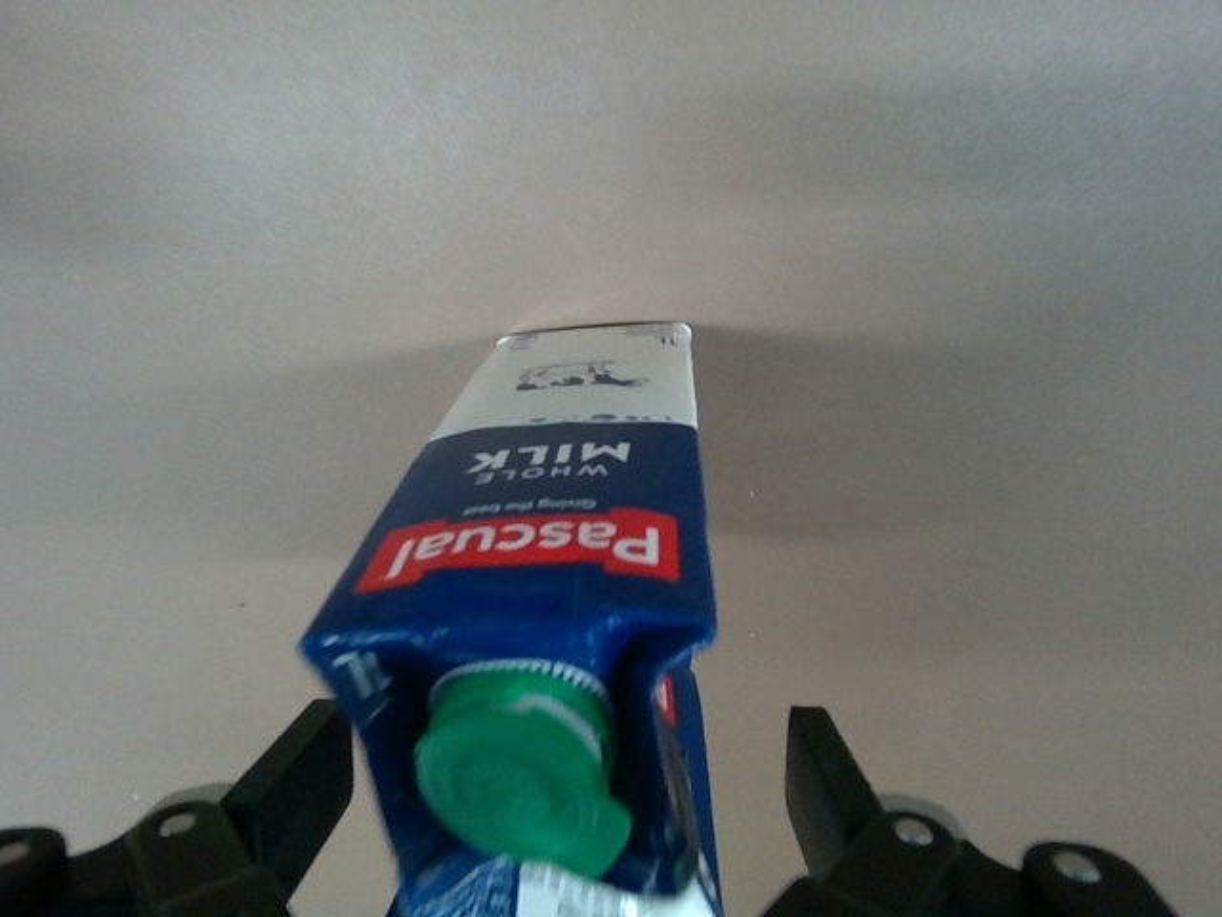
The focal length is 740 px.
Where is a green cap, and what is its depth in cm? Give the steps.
Position in the image: (516, 753)
Opposite edges: (424, 735), (606, 778)
Size in the image = sqrt((606 - 424)^2 + (778 - 735)^2) = 187 px
True size ≈ 2.8 cm
Depth = focal length * true size / size in the image = 740 * 2.8 / 187 = 11.1 cm
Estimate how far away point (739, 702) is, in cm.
35.3
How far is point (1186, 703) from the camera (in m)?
0.347
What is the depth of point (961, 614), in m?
0.329
